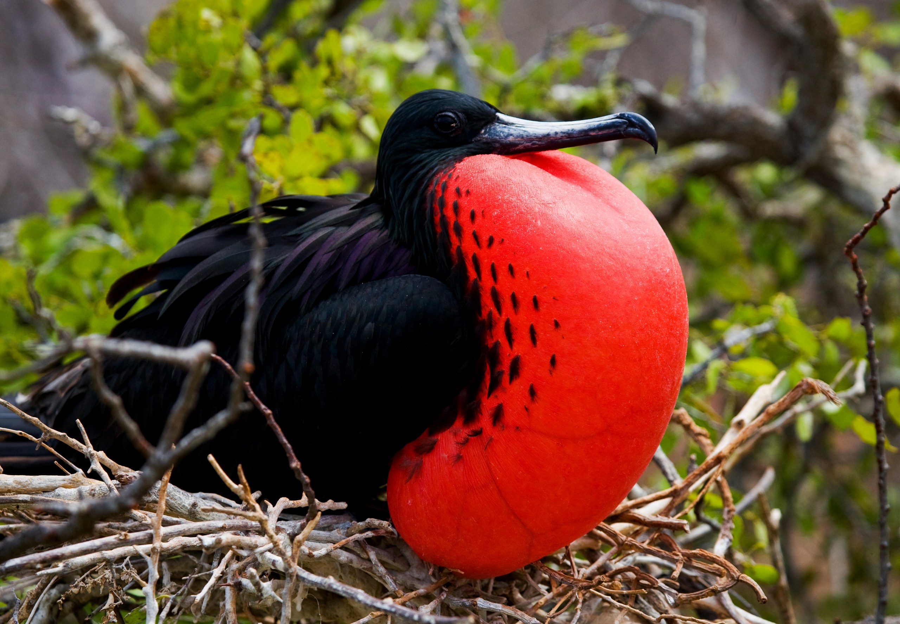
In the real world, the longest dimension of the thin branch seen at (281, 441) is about 10 centimetres.
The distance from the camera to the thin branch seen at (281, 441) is 73 centimetres.
